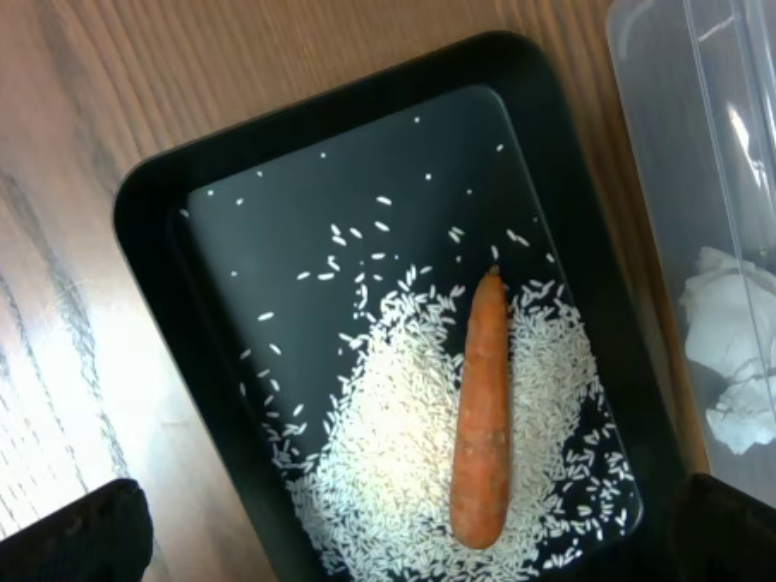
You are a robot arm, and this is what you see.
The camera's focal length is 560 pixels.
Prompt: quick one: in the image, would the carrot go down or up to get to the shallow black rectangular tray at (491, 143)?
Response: up

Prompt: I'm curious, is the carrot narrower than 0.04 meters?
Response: Yes.

